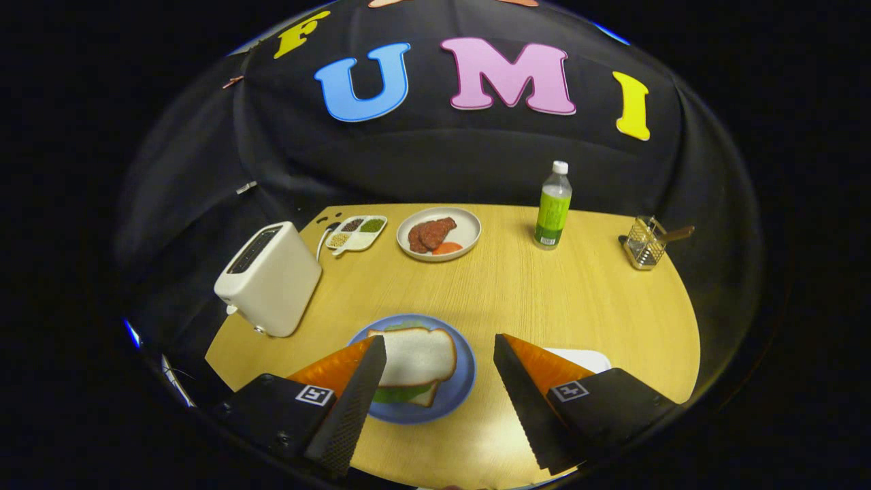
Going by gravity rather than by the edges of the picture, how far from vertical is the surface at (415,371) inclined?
~78 degrees

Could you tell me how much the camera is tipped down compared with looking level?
~39 degrees

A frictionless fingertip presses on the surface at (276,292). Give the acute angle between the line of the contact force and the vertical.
~89 degrees

